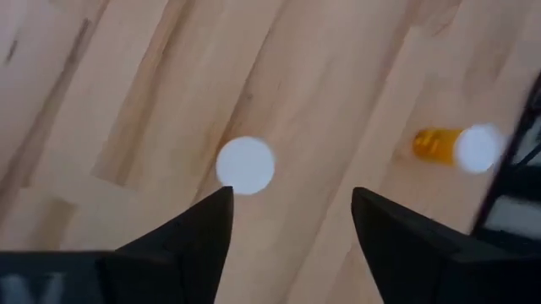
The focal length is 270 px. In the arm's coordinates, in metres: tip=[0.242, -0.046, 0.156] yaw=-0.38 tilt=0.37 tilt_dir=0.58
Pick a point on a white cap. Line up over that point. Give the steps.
White cap: pixel (245, 161)
Spot straight below the gripper: (256, 174)
Gap right in the picture ≈ -0.009 m
Gap up in the picture ≈ 0.009 m
Picture right, in the arm's axes = (cos(yaw), sin(yaw)) = (cos(-0.38), sin(-0.38)) = (0.929, -0.371)
Picture up, in the arm's axes = (-sin(yaw), cos(yaw)) = (0.371, 0.929)
Move = gap right × picture right + gap up × picture up = -0.009 × (0.929, -0.371) + 0.009 × (0.371, 0.929) = (-0.005, 0.012) m
New position = tip + move = (0.242, -0.046) + (-0.005, 0.012) = (0.237, -0.034) m
Length of the move = √((-0.005)² + 0.012²) = 0.013 m
Lined up before moving (within 0.02 m)? 0.013 < 0.02, so yes
